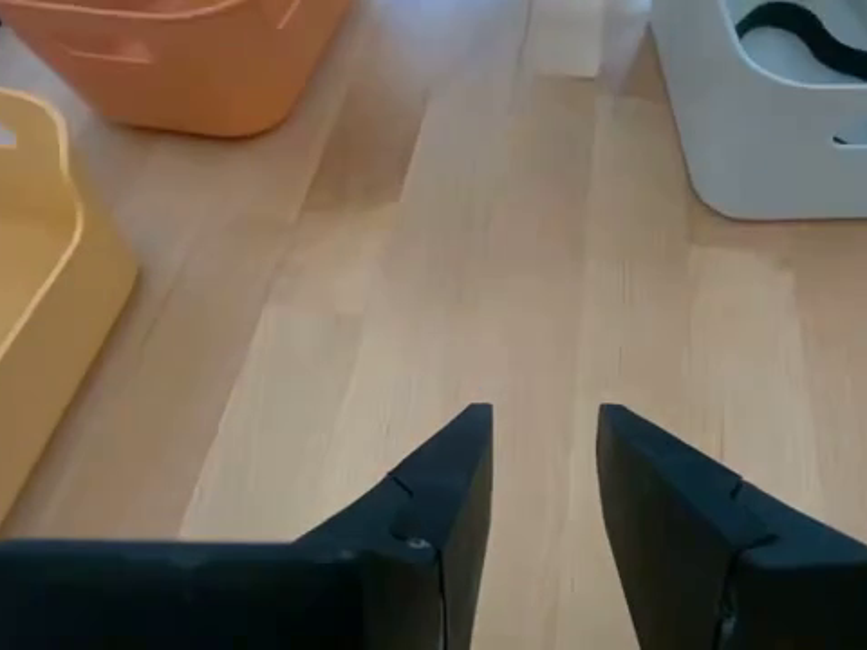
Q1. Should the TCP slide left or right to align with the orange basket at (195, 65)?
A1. Left.

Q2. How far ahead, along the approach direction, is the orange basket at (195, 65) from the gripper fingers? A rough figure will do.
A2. 19cm.

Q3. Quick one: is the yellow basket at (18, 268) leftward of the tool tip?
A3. Yes.

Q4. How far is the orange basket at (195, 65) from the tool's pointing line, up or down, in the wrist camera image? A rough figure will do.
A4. 8cm up.

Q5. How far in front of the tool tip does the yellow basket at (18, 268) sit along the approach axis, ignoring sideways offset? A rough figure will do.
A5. 16cm.

